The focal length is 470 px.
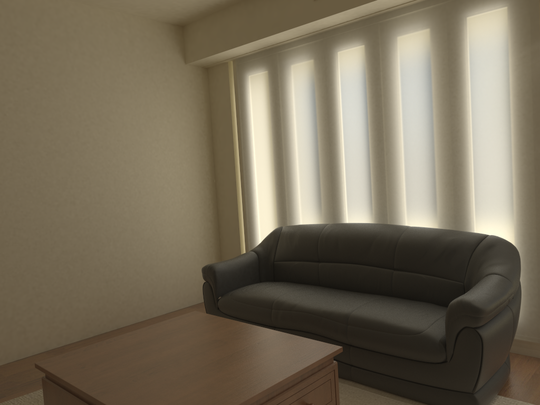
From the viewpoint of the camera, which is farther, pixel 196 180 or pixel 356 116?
pixel 196 180

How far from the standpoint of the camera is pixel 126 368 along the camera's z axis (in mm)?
2255

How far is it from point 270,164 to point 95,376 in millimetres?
2909

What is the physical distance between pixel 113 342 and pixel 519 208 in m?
2.74

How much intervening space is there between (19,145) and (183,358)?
8.23 feet

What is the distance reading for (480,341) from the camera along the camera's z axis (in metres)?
2.44

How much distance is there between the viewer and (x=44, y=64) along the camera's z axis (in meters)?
3.95

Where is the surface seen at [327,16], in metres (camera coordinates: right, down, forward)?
(0.46, -1.50, 3.76)

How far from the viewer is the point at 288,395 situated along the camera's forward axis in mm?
2084

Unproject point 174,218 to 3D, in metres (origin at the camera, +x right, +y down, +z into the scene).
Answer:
(-1.00, 0.16, 4.92)

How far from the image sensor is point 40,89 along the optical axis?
3928 mm

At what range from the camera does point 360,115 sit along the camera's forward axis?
3958 mm

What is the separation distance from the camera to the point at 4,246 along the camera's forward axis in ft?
12.2

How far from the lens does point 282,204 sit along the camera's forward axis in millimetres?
4639

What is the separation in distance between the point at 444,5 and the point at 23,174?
3.53 m

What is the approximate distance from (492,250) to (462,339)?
0.81 meters

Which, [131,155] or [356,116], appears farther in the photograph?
[131,155]

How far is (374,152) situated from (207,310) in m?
1.94

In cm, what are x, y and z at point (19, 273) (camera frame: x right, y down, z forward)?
(-204, 58, 381)

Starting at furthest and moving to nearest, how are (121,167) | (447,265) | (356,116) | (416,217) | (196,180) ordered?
(196,180) → (121,167) → (356,116) → (416,217) → (447,265)

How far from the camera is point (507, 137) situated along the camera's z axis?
3.20 m

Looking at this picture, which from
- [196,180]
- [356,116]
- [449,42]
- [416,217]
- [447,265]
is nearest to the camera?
[447,265]

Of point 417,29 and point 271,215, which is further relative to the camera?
point 271,215
